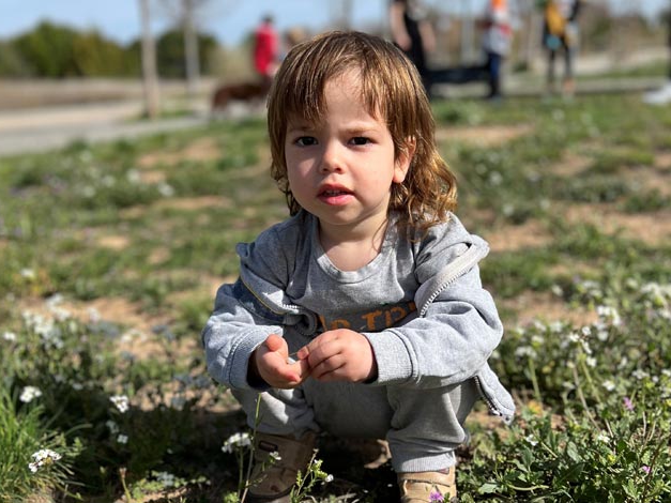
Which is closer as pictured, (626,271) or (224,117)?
(626,271)

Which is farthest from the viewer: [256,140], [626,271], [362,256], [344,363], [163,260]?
[256,140]

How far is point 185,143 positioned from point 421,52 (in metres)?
3.58

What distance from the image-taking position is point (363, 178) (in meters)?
1.93

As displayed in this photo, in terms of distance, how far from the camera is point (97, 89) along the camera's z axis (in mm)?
31235

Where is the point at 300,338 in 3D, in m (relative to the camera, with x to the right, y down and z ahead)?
(-0.10, 0.24, 2.14)

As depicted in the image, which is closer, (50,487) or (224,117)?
(50,487)

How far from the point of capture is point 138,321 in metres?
3.88

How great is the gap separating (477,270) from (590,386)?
2.29 ft

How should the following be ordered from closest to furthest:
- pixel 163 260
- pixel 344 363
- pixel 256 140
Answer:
pixel 344 363 → pixel 163 260 → pixel 256 140

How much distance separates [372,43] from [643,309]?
1.66 meters

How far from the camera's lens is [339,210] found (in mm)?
1950

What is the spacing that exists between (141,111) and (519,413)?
17.5m

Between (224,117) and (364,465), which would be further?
(224,117)

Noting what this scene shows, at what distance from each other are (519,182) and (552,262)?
1.60m

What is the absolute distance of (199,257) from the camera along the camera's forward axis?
4.86 metres

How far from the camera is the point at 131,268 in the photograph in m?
4.78

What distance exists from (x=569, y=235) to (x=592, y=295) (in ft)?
4.55

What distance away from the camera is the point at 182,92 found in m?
30.1

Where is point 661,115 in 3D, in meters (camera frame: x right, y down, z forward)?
(3.29, -1.37, 7.77)

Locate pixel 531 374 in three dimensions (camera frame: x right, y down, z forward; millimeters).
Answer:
(682, 427, 2686)

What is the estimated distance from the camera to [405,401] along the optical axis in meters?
2.01

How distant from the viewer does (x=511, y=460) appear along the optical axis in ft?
6.97
